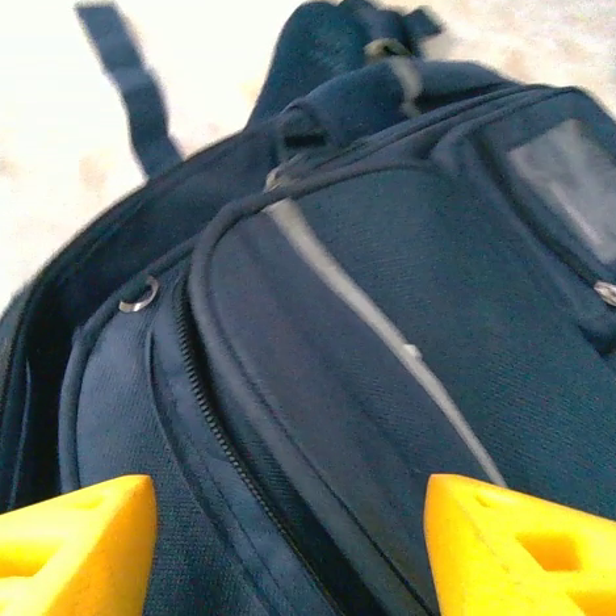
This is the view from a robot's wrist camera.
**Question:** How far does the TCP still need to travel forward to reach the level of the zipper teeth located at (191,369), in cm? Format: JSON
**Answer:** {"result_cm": 4.7}

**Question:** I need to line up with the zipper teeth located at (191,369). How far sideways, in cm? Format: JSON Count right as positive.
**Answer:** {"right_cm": -2.6}

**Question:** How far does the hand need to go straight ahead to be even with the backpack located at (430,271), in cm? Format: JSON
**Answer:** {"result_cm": 9.9}

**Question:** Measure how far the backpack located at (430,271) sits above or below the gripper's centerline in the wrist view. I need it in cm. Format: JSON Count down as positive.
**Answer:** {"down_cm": -0.5}

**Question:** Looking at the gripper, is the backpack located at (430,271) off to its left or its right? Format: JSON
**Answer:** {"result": "right"}

